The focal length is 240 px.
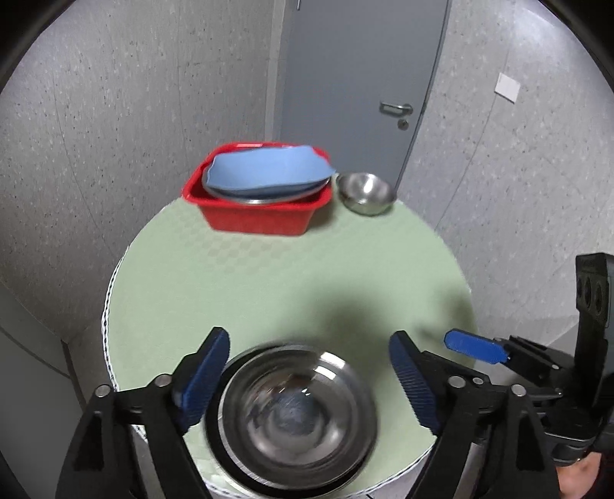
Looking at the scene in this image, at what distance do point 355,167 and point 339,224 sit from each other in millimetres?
893

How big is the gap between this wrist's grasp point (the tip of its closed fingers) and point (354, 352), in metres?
0.196

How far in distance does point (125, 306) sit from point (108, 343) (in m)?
0.069

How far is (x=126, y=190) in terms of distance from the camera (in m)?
0.856

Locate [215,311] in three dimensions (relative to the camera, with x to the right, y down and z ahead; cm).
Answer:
(-13.0, 6.6, 31.6)

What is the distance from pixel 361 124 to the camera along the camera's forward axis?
1031mm

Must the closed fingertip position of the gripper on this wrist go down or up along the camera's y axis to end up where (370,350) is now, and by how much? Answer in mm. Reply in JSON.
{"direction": "down", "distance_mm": 80}

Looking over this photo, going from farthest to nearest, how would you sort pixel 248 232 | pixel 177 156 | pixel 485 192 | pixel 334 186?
1. pixel 177 156
2. pixel 485 192
3. pixel 334 186
4. pixel 248 232

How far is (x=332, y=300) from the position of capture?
1.142 ft

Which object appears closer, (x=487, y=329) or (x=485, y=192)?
(x=485, y=192)

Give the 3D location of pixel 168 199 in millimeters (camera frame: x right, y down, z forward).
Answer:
(-739, -344, 1090)

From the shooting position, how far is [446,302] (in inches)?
14.28

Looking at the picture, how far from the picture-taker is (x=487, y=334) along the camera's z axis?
101.3 cm

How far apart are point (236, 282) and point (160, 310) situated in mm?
127

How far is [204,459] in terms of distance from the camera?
0.615ft

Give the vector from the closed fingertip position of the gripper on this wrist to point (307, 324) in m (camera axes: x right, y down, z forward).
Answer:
(-0.001, 0.046, 0.189)

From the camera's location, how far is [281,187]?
0.338m

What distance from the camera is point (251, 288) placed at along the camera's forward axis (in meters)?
0.346

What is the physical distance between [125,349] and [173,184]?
3.504ft

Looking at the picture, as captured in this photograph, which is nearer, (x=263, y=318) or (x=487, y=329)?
(x=263, y=318)

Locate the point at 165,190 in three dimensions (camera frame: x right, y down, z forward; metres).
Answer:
(-0.734, -0.378, 1.051)

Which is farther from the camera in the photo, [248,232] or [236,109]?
[236,109]

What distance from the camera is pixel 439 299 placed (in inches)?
14.40

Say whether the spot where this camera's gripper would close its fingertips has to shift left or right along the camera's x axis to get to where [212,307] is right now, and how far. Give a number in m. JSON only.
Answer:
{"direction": "left", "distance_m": 0.135}

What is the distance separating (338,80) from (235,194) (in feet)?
3.496

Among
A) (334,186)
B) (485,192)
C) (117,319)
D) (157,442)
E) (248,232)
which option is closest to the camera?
(157,442)

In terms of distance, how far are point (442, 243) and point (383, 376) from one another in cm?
32.1
